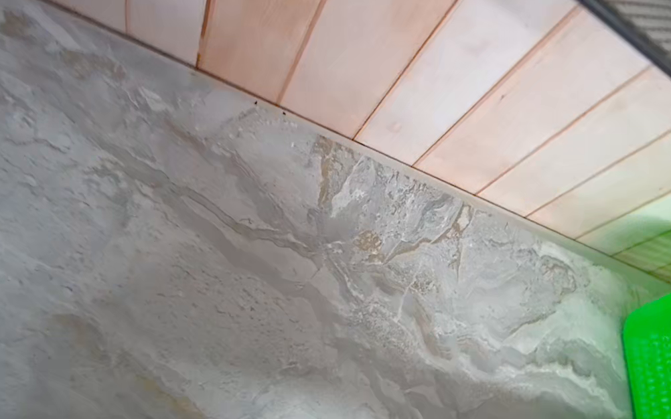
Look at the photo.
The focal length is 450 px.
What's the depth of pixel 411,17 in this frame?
~12.5 in

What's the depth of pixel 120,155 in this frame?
~12.5 in

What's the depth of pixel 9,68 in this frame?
~12.3 in

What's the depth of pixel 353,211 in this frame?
~14.6 in

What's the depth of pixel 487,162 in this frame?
~16.5 in

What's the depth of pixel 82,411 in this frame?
~10.1 in

